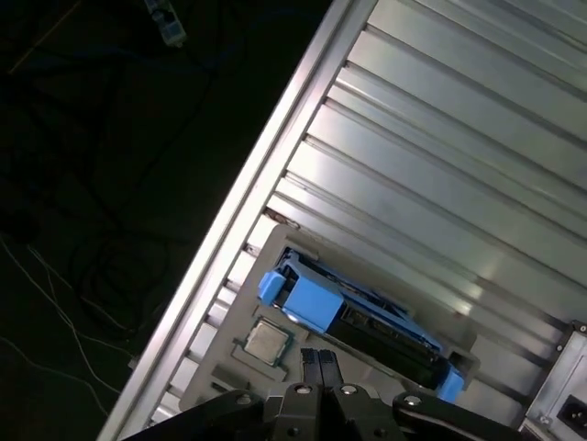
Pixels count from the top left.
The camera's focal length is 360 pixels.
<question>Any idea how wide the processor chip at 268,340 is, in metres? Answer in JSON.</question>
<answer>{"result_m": 0.035}</answer>
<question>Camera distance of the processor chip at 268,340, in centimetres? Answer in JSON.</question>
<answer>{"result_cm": 33.1}</answer>
